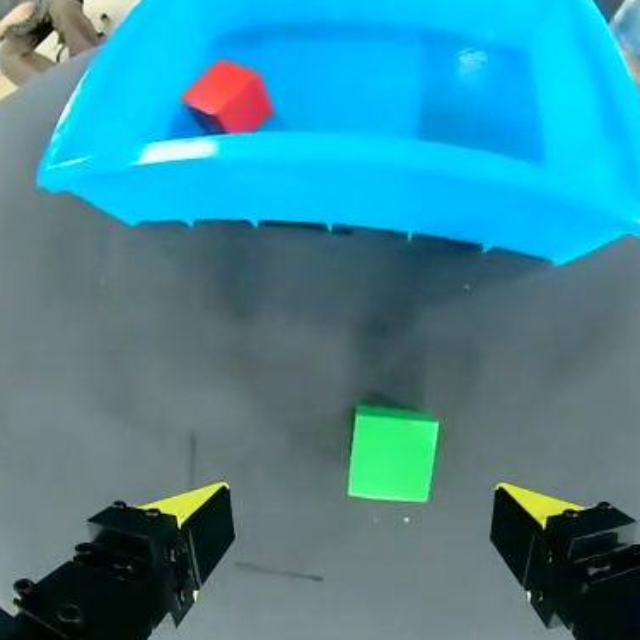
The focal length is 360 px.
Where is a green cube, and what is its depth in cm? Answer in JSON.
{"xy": [391, 458], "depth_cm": 12.2}
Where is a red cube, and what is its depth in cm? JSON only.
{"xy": [229, 96], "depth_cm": 11.6}
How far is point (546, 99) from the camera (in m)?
0.142
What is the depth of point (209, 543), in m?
0.078
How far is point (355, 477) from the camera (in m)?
0.122
